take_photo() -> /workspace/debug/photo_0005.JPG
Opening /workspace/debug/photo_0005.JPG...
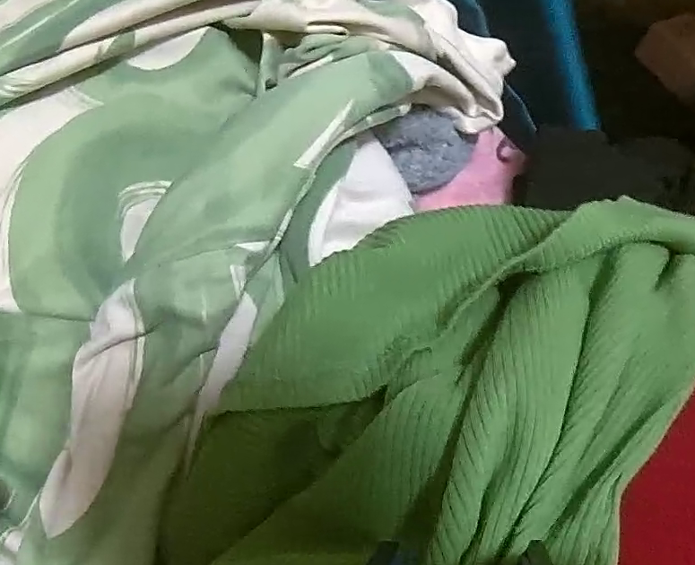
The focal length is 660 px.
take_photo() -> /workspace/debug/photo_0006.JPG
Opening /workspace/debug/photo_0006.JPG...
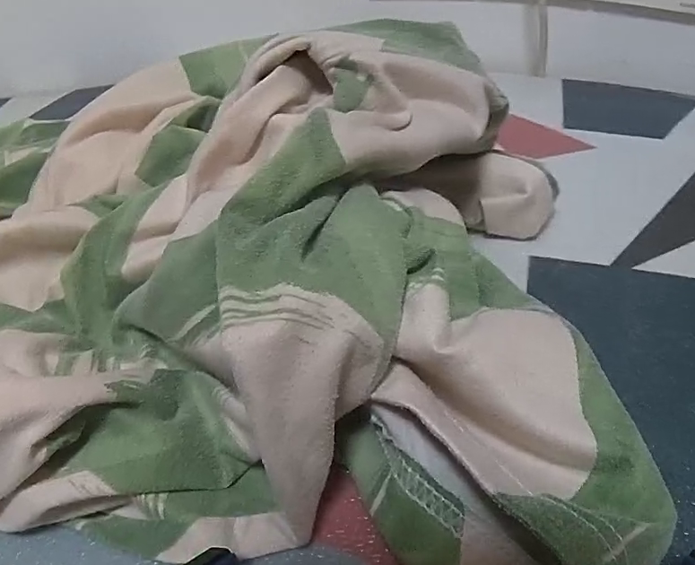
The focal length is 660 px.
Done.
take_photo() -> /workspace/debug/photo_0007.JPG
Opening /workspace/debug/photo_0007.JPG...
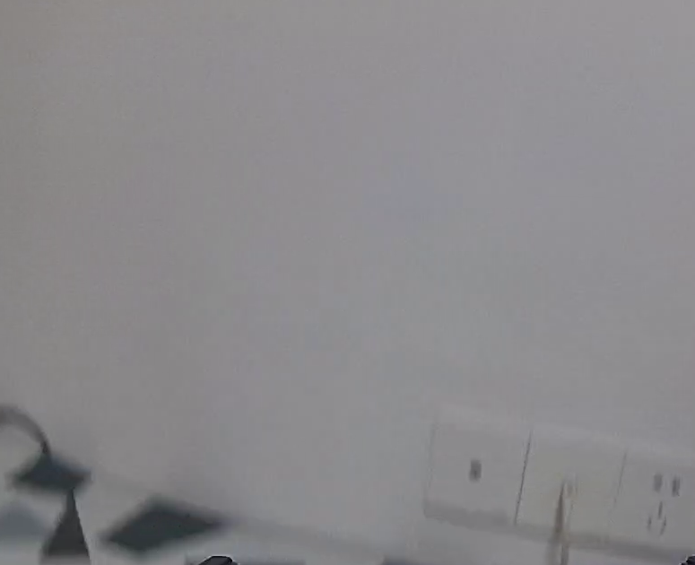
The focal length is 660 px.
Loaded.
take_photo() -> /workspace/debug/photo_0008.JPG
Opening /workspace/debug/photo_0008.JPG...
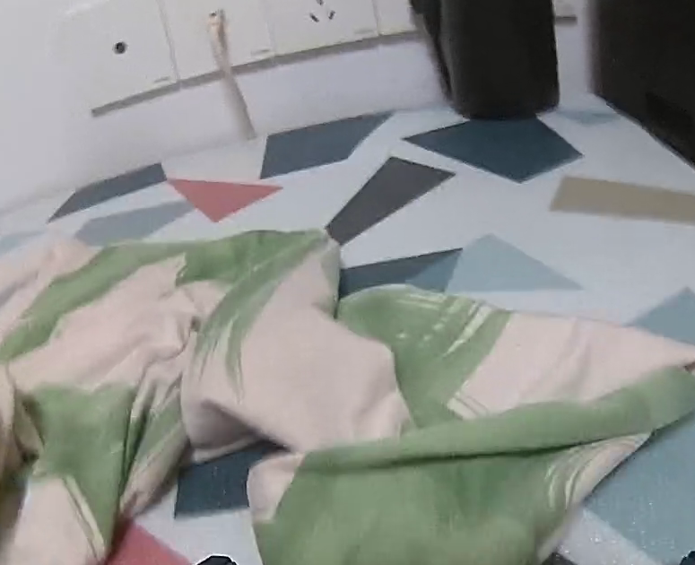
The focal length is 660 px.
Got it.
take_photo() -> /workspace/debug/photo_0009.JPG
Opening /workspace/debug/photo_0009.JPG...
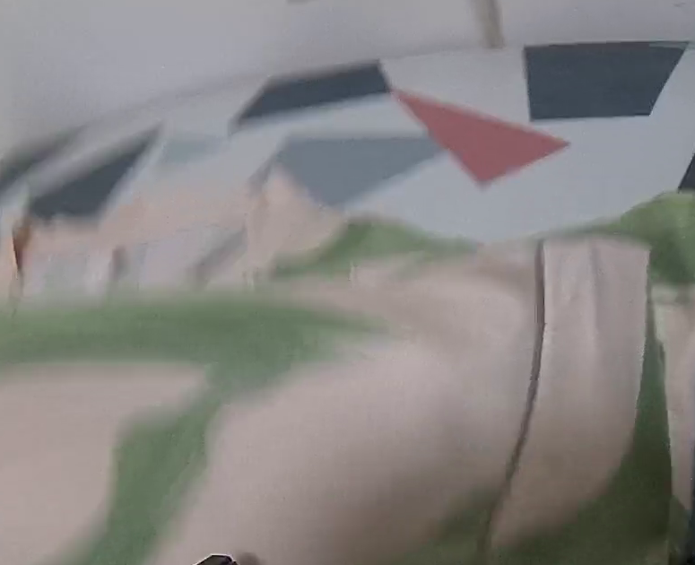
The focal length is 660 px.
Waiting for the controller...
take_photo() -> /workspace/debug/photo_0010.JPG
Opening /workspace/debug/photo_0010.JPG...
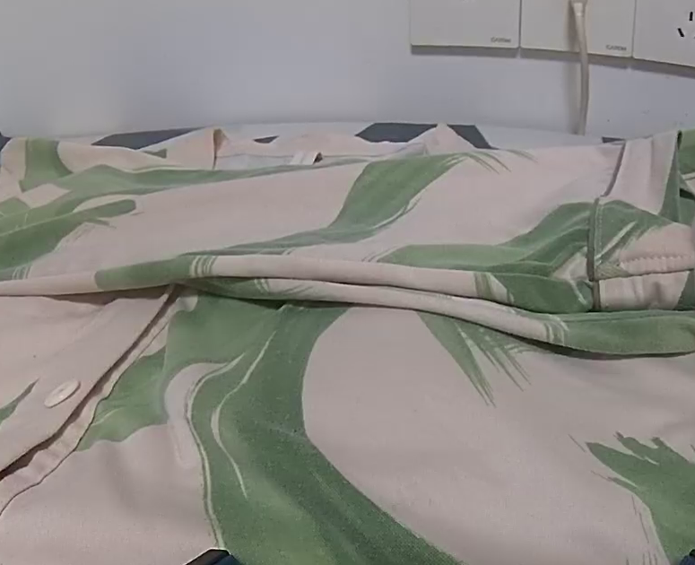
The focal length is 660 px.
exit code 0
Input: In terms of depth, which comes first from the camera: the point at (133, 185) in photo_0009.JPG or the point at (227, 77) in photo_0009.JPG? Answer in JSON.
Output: {"answer": "point at (133, 185) in photo_0009.JPG"}
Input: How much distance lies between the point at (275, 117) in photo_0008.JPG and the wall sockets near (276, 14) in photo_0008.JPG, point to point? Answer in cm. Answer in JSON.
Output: {"answer_cm": 9.3}
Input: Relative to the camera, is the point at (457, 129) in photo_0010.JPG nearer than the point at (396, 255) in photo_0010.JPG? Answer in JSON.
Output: {"answer": false}
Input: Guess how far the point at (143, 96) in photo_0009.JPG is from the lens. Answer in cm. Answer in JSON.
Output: {"answer_cm": 52.5}
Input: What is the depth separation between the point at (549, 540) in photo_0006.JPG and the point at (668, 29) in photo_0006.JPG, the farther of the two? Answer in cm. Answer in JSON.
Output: {"answer_cm": 33.3}
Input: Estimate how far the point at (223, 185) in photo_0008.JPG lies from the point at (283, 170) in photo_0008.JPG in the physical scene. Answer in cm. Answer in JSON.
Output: {"answer_cm": 4.5}
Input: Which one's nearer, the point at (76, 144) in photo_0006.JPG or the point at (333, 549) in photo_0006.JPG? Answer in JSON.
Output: {"answer": "point at (333, 549) in photo_0006.JPG"}
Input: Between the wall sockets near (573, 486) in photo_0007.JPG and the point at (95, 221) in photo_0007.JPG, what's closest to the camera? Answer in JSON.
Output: {"answer": "wall sockets near (573, 486) in photo_0007.JPG"}
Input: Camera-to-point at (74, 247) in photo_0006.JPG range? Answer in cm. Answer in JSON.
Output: {"answer_cm": 22.9}
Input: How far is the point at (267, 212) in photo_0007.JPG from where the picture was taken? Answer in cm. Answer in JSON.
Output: {"answer_cm": 62.5}
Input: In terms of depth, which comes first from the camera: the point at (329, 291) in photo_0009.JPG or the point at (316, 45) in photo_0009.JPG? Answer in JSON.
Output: {"answer": "point at (329, 291) in photo_0009.JPG"}
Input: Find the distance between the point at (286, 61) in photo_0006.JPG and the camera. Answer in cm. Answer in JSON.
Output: {"answer_cm": 22.7}
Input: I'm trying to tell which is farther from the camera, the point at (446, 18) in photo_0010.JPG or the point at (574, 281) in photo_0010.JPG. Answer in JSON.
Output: {"answer": "point at (446, 18) in photo_0010.JPG"}
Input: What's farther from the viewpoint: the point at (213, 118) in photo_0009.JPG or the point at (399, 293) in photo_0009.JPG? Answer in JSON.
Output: {"answer": "point at (213, 118) in photo_0009.JPG"}
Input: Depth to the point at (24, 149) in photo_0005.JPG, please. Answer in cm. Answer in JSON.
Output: {"answer_cm": 27.0}
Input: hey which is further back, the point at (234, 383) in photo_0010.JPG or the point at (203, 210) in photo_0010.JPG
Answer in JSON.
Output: {"answer": "point at (203, 210) in photo_0010.JPG"}
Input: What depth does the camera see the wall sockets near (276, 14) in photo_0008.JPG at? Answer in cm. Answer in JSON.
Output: {"answer_cm": 54.7}
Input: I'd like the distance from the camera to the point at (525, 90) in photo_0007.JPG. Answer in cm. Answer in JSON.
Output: {"answer_cm": 54.9}
